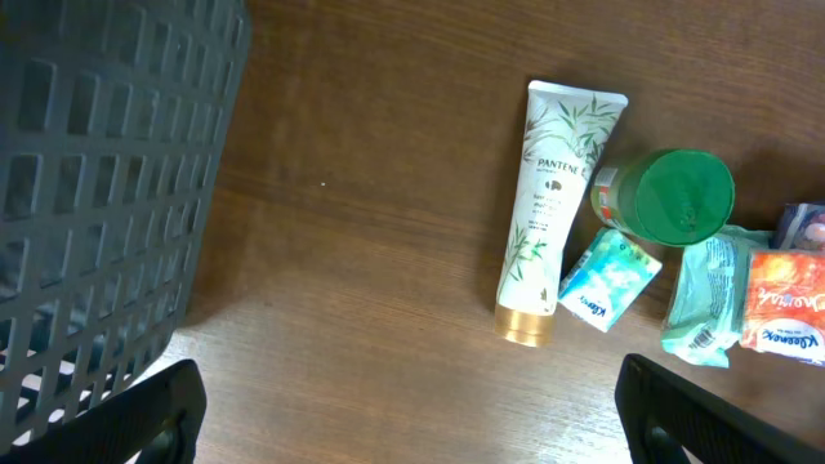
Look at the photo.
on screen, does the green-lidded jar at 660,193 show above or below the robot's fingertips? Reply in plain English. In the image, the green-lidded jar at 660,193 is above the robot's fingertips.
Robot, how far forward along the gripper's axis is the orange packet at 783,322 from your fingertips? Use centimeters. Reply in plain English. Along where the gripper points, the separation between its tips and the orange packet at 783,322 is 17.2 cm.
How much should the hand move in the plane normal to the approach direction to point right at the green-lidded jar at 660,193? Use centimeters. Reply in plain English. To center the green-lidded jar at 660,193 on the tool axis, the gripper moves 16.5 cm right and 2.7 cm down.
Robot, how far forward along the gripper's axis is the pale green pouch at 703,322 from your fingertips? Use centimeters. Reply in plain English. Along where the gripper points, the separation between its tips and the pale green pouch at 703,322 is 19.9 cm.
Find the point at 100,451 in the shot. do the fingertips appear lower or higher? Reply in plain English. In the shot, the fingertips appear higher than the point at 100,451.
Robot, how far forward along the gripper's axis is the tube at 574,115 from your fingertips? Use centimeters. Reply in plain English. Along where the gripper points, the separation between its tips and the tube at 574,115 is 26.5 cm.
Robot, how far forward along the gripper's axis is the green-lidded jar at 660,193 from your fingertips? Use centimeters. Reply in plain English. Along where the gripper points, the separation between its tips and the green-lidded jar at 660,193 is 19.1 cm.
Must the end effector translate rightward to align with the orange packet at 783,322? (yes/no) yes
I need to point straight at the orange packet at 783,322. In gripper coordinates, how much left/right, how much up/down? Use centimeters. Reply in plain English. The alignment correction needed for the orange packet at 783,322 in gripper coordinates is 27.0 cm right and 12.0 cm down.
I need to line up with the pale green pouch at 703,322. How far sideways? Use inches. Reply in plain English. To be in line with the pale green pouch at 703,322, the fingertips should slide 9.2 in right.
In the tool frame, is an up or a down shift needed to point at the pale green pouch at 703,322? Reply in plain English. In the gripper's frame, pointing straight at the pale green pouch at 703,322 requires the gripper to move down.
